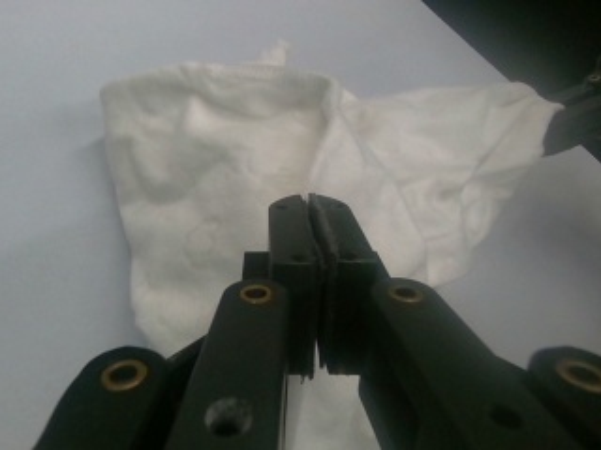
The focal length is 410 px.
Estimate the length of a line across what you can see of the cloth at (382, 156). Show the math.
Real span ≈ 23.1 cm
Endpoints: (125, 221), (551, 115)
Apparent span = sqrt((551 - 125)^2 + (221 - 115)^2) = 439 px
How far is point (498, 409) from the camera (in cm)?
4.9
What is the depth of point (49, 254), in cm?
17.4
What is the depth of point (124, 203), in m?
0.195
